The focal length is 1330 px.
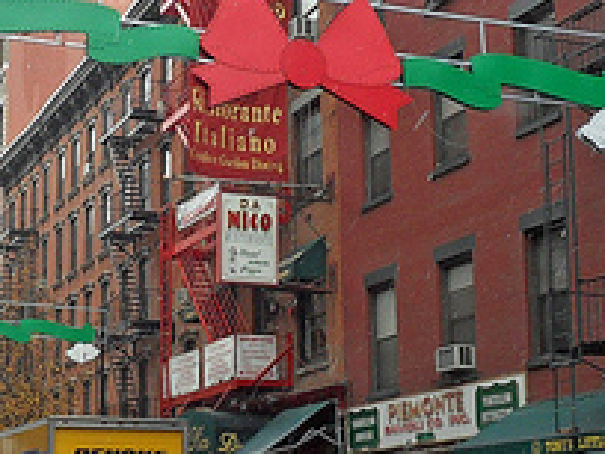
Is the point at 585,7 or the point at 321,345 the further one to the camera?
the point at 321,345

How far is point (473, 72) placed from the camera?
14905mm

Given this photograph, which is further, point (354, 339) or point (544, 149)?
point (354, 339)

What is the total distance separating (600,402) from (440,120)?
7.66m

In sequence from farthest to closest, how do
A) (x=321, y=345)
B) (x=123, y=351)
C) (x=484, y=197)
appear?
(x=123, y=351) > (x=321, y=345) > (x=484, y=197)

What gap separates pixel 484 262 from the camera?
2359 cm

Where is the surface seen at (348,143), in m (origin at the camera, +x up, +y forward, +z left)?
(1.75, 28.43, -0.94)

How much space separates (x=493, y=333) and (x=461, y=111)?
4.47m

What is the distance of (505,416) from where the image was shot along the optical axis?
22.0 meters

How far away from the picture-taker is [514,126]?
23.3 meters

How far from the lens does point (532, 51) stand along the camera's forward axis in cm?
2349

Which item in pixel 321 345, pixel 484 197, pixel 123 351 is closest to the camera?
pixel 484 197

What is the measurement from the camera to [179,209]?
33.7 metres

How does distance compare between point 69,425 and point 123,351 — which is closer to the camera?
point 69,425

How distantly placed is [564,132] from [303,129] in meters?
10.3

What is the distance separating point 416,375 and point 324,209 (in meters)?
5.57

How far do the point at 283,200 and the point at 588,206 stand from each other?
1047cm

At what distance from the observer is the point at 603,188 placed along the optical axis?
833 inches

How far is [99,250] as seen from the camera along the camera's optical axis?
4292 cm

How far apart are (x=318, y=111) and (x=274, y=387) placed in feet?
20.7

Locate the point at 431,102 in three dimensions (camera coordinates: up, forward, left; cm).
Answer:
(236, 2578, -241)

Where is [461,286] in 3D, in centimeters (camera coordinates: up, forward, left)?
(-108, 2453, -283)

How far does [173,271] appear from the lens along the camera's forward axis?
3592cm
